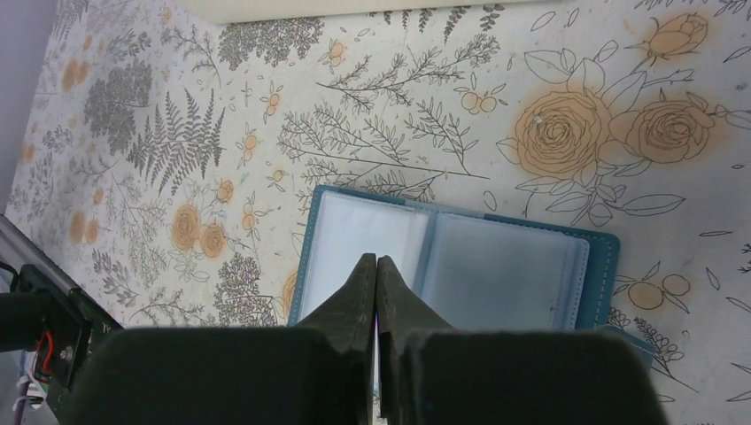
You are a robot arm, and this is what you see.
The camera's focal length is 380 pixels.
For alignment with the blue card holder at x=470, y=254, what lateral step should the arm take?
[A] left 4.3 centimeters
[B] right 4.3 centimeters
[B]
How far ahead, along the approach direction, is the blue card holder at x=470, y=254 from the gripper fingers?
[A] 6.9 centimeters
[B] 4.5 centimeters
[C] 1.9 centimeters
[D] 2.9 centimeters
[C]
